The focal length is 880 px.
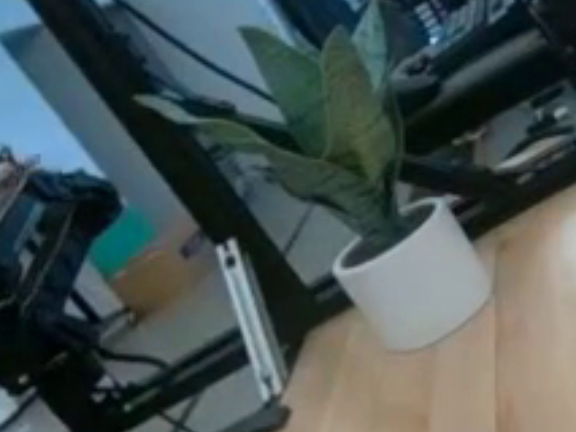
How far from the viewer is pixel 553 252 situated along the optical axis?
2.043 feet

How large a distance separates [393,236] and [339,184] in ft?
0.187

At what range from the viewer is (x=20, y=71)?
530.2 cm

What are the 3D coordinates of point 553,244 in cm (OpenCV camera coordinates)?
(19.8, 2.0, 63.9)

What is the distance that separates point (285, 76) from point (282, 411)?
0.246 metres

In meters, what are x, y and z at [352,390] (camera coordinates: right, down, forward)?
(0.047, 0.126, 0.635)

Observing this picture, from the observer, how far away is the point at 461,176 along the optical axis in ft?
2.470

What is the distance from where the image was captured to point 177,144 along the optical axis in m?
0.806

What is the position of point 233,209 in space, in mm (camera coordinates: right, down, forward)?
(-42, -4, 820)

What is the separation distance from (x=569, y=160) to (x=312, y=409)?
298mm

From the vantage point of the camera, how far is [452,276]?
609 mm

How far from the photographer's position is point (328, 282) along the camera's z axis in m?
0.840

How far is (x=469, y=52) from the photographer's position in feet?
3.741

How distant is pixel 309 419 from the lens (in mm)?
636

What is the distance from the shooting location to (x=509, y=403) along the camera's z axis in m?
0.471
